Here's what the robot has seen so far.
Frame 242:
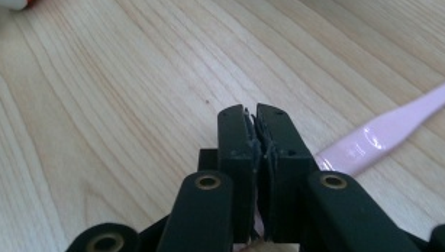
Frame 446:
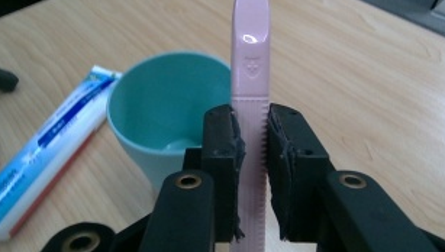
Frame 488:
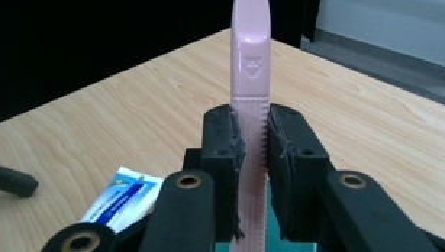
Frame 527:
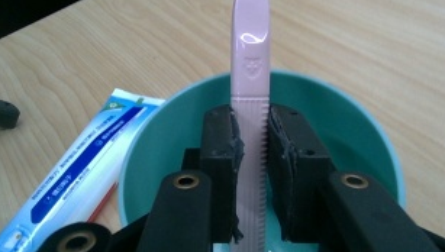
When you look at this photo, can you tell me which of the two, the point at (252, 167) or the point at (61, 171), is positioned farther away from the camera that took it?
The point at (61, 171) is further.
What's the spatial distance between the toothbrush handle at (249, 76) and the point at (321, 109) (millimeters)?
About 49 mm apart.
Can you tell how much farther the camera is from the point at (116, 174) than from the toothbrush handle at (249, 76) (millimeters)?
Roughly 120 mm farther from the camera.
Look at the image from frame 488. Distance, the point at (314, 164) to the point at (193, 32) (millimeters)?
I get 929 mm.
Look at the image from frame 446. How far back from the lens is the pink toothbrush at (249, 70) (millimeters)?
It's 90 mm away.
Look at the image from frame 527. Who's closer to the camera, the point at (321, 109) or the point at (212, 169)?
That would be the point at (212, 169).
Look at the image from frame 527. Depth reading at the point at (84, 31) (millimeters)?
I'd say 351 mm.
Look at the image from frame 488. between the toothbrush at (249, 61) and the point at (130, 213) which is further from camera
The point at (130, 213) is further.
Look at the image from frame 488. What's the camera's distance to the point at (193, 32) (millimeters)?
Around 948 mm.
